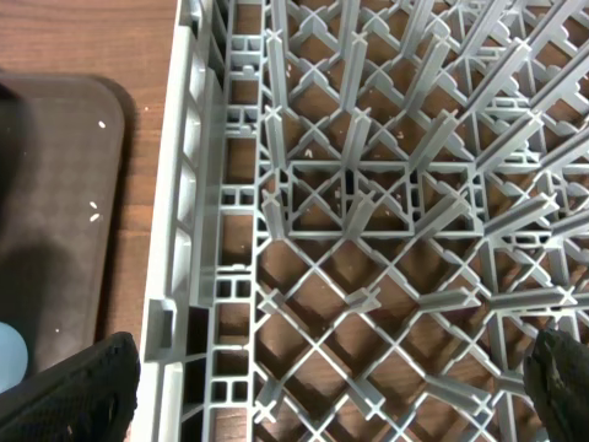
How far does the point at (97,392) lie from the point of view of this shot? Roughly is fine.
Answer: 3 in
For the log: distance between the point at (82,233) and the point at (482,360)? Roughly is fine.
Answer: 12 in
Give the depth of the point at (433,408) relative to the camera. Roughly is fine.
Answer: 11 in
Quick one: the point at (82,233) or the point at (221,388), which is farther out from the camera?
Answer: The point at (82,233)
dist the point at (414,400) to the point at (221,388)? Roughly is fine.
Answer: 5 in
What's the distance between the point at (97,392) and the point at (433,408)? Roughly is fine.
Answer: 10 in
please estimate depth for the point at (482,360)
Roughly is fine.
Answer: 10 in
